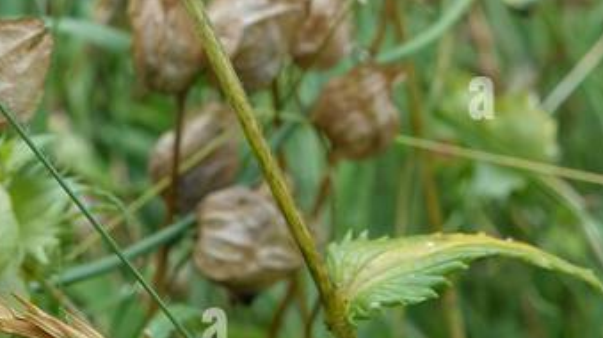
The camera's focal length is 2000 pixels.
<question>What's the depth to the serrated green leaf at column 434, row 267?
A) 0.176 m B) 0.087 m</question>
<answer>A</answer>
